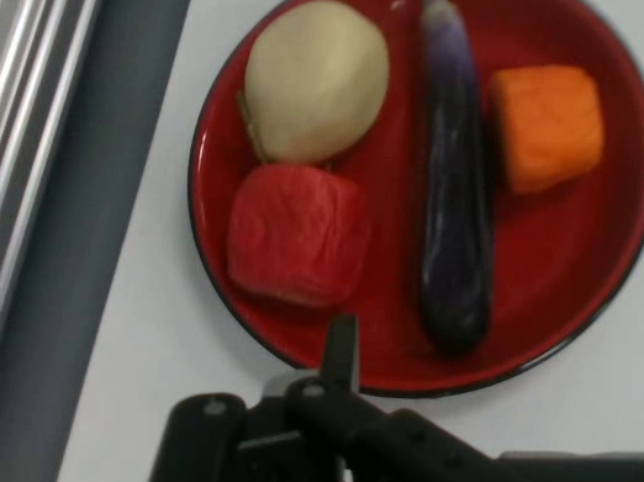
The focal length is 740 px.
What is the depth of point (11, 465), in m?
0.416
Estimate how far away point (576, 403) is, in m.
0.369
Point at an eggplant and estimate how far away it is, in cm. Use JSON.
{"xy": [457, 276], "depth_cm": 35.5}
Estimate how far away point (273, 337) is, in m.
0.371
